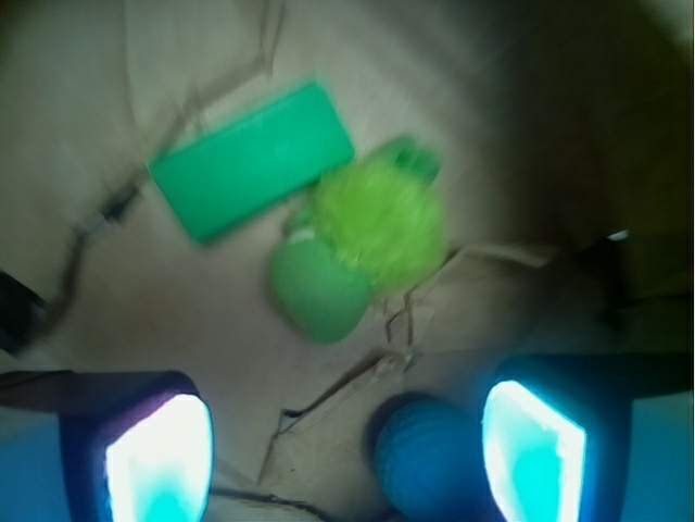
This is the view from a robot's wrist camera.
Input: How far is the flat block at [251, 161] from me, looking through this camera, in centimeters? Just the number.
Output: 11
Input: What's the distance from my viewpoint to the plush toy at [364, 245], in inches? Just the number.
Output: 4
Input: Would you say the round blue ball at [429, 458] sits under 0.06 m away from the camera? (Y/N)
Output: N
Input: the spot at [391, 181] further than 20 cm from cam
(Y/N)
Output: N
